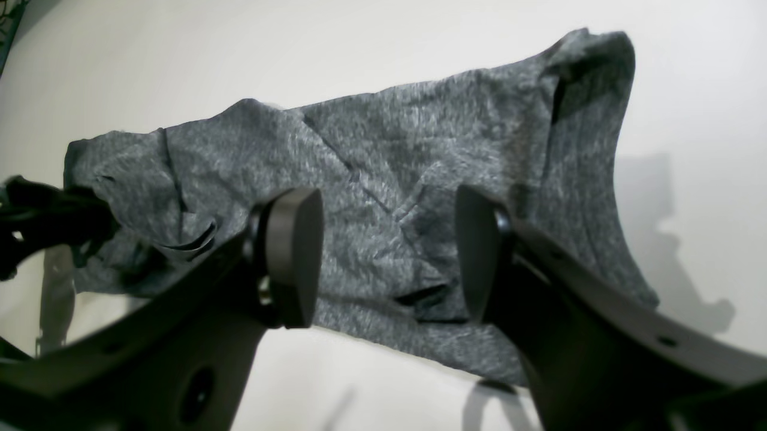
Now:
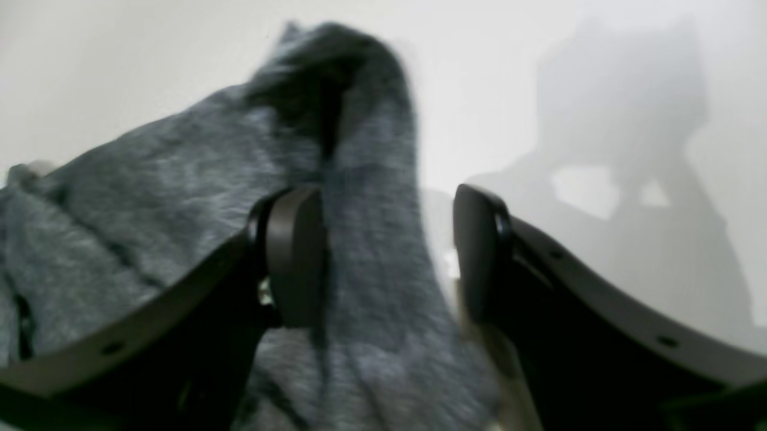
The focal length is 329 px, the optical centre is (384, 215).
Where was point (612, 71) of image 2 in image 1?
[686, 133]
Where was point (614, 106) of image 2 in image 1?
[688, 149]
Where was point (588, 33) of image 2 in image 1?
[673, 115]
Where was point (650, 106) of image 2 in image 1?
[707, 151]
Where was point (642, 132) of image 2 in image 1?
[703, 163]
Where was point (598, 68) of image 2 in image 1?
[679, 131]
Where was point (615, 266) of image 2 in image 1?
[691, 232]
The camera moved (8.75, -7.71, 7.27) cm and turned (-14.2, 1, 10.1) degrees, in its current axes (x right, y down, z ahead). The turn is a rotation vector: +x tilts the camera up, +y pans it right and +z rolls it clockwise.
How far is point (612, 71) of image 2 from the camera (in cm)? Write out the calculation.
Match in image 1: (686, 133)
Lens distortion: small
Corrected for the turn = (686, 133) rotated by (14.2, -1, -10.1) degrees = (683, -18)
Parallax in y = -18 − 71 = -89 px
Pixels from centre = -18 − 215 = -233 px
Depth = (focal length × move down − pixels from centre × move ahead) / parallax = (329 × (-7.71) − (-233) × 7.27) / (-89) = (-2536.59 − (-1693.91)) / (-89) = -842.68 / (-89) = 9.5 cm
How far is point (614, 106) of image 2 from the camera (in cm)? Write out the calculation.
Match in image 1: (688, 149)
Lens distortion: small
Corrected for the turn = (688, 149) rotated by (14.2, -1, -10.1) degrees = (684, 1)
Parallax in y = 1 − 106 = -105 px
Pixels from centre = 1 − 215 = -214 px
Depth = (focal length × move down − pixels from centre × move ahead) / parallax = (329 × (-7.71) − (-214) × 7.27) / (-105) = (-2536.59 − (-1555.78)) / (-105) = -980.81 / (-105) = 9.3 cm
